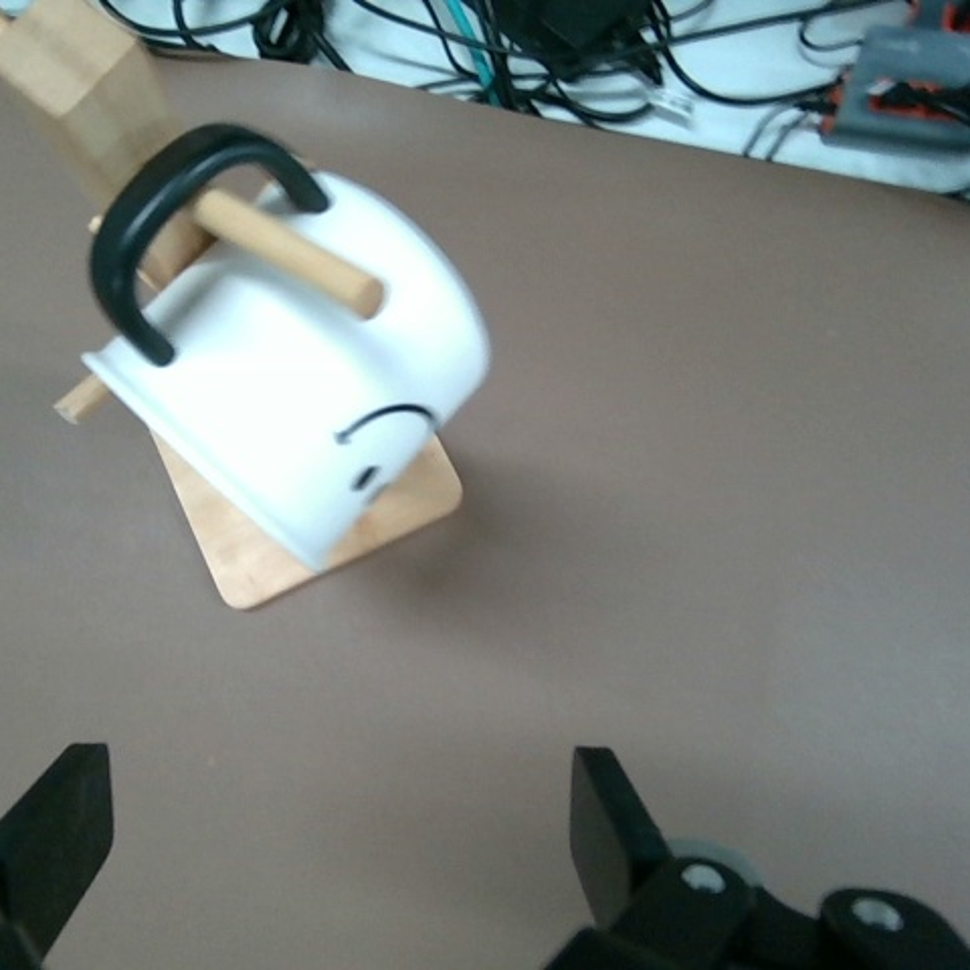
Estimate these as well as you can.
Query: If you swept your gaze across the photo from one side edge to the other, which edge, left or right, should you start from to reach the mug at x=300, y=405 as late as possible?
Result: right
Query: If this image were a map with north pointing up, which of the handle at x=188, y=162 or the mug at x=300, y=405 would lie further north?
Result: the handle
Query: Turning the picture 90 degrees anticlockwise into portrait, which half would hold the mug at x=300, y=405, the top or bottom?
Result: bottom
